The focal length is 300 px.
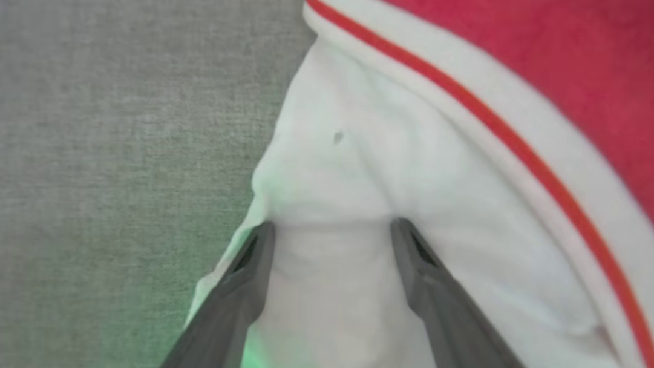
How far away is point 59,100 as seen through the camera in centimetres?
10.9

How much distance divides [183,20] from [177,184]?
0.060 m

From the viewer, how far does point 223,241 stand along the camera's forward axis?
10.0cm

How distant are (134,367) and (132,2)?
131 millimetres

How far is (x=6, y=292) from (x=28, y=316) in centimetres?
1.3

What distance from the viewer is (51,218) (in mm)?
106

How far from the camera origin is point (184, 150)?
0.103m

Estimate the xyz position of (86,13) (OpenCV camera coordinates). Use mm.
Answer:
(-92, -65, 112)

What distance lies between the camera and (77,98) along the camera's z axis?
0.355 ft

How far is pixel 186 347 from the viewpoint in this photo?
2.41 inches

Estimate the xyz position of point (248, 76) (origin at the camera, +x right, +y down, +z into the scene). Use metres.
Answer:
(-0.027, -0.037, 0.104)

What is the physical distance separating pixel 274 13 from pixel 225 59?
24 mm

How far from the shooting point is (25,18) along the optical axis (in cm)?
11.4

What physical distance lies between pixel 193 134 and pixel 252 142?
0.021 metres

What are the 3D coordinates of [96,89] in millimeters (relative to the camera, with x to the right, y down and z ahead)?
(-84, -34, 108)

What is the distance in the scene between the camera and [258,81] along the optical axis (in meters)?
0.104

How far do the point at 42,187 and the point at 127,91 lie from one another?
0.047 m

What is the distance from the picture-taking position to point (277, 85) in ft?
0.338
